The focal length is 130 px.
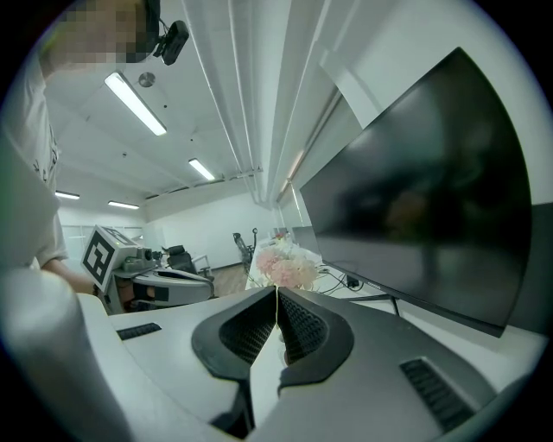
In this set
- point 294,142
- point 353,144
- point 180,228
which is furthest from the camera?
point 180,228

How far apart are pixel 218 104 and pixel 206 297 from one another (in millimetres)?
1151

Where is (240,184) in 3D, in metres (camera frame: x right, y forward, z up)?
(-1.302, 4.396, 1.279)

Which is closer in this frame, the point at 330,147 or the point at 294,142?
the point at 330,147

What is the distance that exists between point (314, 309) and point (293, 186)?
6.956 ft

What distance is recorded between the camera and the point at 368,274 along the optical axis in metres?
0.300

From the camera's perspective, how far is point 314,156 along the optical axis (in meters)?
1.154

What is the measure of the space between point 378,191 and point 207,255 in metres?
4.547

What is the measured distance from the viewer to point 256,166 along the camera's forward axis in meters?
1.884

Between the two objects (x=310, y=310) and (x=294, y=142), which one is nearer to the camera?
(x=310, y=310)

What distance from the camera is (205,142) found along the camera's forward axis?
2.448 m

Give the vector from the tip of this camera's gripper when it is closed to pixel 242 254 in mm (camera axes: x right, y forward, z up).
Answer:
(-873, 3024, -781)

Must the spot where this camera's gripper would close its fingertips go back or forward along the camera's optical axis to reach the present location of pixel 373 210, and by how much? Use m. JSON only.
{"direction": "forward", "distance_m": 0.131}

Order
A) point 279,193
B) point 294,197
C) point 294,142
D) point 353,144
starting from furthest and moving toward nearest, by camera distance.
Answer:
point 279,193 → point 294,197 → point 294,142 → point 353,144

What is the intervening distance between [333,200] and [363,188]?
12.7 centimetres

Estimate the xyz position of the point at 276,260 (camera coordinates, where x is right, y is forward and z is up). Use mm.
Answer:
(-3, 213, -66)

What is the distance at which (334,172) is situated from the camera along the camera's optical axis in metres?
0.320

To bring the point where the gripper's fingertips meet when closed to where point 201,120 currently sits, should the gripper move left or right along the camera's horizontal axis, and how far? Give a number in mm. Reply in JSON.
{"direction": "left", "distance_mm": 1389}

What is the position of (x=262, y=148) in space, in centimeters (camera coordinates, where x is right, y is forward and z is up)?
(-23.4, 181.0, 109.4)

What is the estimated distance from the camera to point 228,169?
152.97 inches

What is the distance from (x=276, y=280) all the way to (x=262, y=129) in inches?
70.20

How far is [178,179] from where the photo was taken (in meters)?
3.343

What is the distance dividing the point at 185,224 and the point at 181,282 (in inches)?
187.22

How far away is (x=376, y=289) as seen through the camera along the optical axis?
0.378m

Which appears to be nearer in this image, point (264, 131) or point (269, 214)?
point (264, 131)

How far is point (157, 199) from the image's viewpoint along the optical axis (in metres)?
3.742

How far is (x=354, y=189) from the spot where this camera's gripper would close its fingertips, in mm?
279
